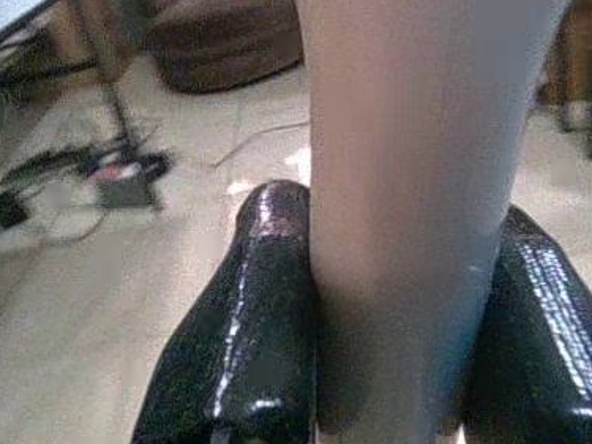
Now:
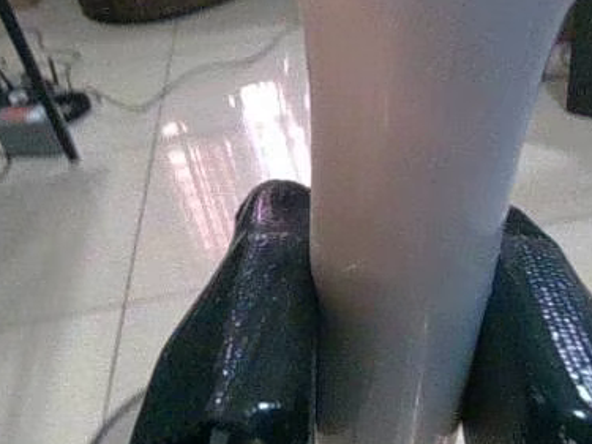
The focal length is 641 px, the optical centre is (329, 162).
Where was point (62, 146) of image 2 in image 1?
[149, 198]
